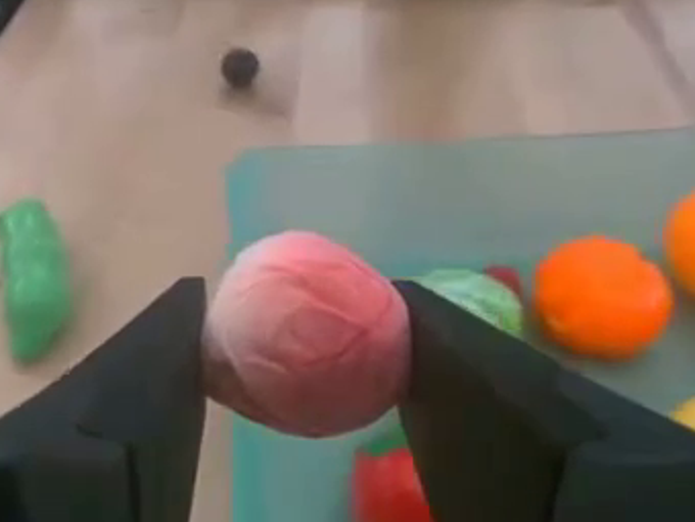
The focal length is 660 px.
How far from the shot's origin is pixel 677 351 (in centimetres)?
31.6

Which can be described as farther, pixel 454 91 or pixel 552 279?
pixel 454 91

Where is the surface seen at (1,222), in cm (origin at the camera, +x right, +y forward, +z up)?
(-17.0, 30.1, 1.8)

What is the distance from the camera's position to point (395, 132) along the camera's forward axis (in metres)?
0.408

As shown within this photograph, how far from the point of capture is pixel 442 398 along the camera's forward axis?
88 mm

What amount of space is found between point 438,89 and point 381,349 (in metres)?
0.375

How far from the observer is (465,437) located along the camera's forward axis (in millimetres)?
83

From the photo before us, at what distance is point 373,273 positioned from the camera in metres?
0.096

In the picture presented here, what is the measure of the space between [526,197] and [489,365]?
25.2 cm

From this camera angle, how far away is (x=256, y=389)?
0.276 ft

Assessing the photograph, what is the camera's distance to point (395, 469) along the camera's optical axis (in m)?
0.224

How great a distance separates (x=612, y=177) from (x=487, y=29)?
8.60 inches

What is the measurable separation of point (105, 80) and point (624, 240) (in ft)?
1.081

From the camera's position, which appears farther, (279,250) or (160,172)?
(160,172)

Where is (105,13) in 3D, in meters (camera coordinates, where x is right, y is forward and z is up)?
(-0.193, 0.493, 0.198)

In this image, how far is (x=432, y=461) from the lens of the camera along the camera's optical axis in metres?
0.093

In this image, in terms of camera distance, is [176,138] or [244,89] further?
[244,89]
